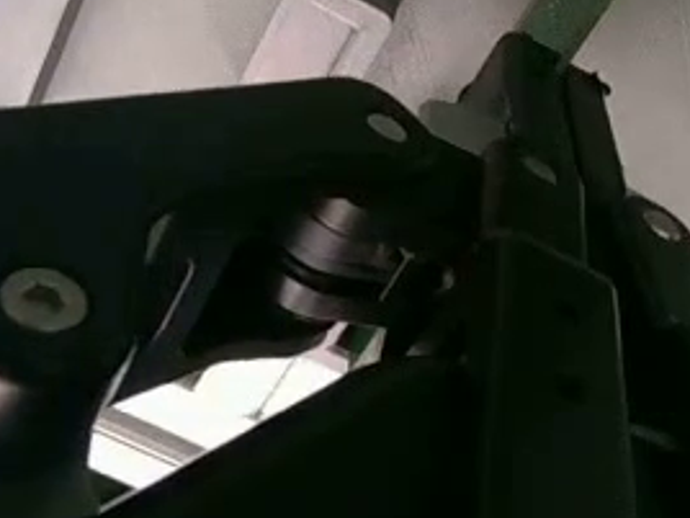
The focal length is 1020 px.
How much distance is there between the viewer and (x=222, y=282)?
111 mm

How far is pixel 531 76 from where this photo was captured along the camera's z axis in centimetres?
14.3

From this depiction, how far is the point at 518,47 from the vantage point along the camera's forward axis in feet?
0.489

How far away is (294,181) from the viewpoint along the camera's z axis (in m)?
0.105

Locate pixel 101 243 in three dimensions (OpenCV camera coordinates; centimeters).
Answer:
(-1.9, -0.1, 8.4)

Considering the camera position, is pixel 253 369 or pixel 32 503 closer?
pixel 32 503

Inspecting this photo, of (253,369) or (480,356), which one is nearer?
(480,356)

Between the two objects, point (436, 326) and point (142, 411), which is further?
point (142, 411)

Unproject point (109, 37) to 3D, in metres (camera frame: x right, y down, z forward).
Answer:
(-0.041, -0.039, 0.180)

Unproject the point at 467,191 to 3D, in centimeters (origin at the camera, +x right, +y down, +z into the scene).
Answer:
(1.4, -0.8, 11.9)

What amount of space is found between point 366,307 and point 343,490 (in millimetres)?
41

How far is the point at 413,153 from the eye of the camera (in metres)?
0.116

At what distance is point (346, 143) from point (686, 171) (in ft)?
0.304

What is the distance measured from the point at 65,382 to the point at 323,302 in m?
0.044

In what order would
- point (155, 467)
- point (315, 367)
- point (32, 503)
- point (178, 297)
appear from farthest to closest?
1. point (155, 467)
2. point (315, 367)
3. point (178, 297)
4. point (32, 503)

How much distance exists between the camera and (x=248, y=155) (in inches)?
4.01

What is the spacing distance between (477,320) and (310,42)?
0.276 feet

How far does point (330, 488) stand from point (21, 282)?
2.7cm

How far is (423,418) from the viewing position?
0.284 ft

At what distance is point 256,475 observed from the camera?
0.075 m

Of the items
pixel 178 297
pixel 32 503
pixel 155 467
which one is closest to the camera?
pixel 32 503

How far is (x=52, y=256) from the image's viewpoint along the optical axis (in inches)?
3.19
